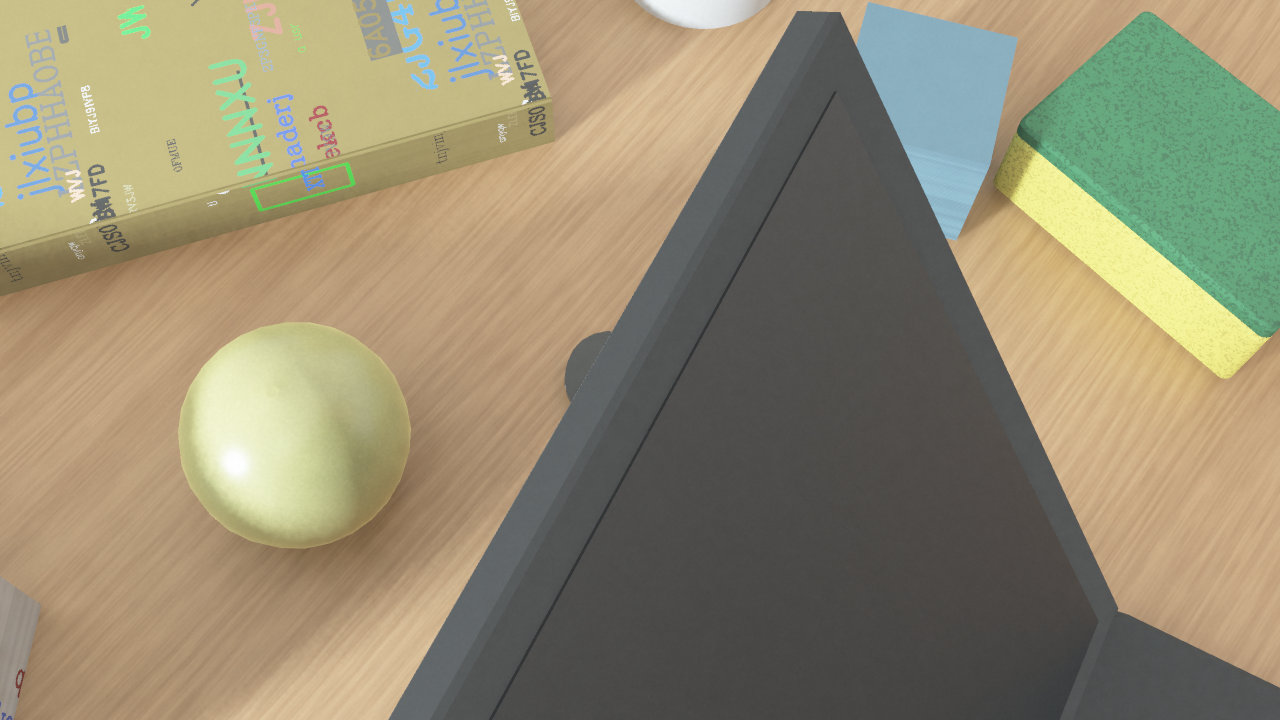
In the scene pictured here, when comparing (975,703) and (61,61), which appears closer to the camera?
(975,703)

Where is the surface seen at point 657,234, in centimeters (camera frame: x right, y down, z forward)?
(0.5, -3.6, 43.1)

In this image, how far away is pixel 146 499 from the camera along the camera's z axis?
397 millimetres

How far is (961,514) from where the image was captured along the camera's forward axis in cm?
29.4

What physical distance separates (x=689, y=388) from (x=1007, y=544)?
127 millimetres

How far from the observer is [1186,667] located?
1.218ft

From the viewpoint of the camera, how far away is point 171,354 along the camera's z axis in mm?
413

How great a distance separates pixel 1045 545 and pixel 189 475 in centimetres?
20.1

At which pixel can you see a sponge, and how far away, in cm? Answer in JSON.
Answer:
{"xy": [1162, 187], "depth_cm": 40.0}

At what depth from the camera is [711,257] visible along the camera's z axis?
214 mm

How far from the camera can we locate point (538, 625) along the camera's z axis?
19.8 cm

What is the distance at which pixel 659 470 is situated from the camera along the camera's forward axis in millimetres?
212

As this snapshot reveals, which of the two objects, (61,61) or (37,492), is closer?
(37,492)

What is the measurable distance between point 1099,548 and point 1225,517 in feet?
0.12

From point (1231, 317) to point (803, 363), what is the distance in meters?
0.20

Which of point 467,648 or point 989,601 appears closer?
point 467,648

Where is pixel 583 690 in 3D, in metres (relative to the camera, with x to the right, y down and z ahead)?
(-0.008, 0.046, 0.207)

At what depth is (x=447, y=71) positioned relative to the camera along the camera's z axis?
425 mm
